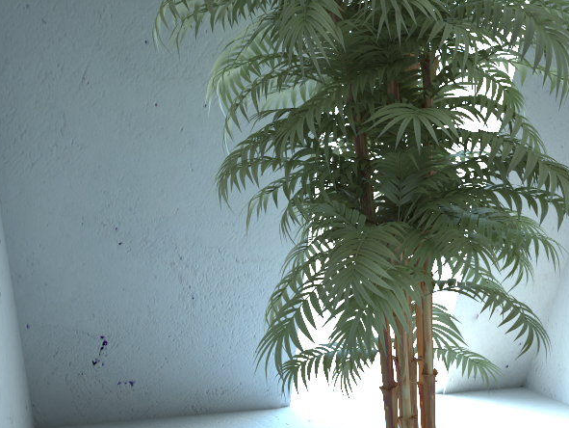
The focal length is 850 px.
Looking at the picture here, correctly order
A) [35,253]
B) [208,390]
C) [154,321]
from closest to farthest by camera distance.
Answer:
[35,253], [154,321], [208,390]

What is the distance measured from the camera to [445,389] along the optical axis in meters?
3.92

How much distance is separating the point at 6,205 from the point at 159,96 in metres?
0.67

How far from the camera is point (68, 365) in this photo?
342 centimetres

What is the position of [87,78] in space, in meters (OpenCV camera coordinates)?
(-0.63, -0.43, 2.70)

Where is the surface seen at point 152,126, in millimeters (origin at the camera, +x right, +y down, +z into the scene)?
(-443, -293, 2849)

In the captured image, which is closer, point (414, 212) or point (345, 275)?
point (345, 275)

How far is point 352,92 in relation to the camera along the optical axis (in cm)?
179

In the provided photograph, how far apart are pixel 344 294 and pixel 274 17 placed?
29.6 inches

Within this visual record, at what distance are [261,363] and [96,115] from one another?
1.38 meters

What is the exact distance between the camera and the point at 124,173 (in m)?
2.93

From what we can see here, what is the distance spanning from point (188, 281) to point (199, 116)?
0.73 m

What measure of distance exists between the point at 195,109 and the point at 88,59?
1.29 feet

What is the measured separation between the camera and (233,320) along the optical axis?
3.44 metres

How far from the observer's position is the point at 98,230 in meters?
3.06

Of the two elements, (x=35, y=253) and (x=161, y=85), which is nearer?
(x=161, y=85)

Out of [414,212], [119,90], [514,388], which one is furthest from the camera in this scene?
[514,388]

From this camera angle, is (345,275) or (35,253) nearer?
(345,275)

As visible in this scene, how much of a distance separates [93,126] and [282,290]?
1.05 meters

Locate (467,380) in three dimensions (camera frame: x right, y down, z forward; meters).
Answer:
(0.83, 0.75, 3.93)

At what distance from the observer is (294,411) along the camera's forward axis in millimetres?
3718

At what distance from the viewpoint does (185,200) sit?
3.05 metres

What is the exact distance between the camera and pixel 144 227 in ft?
10.1
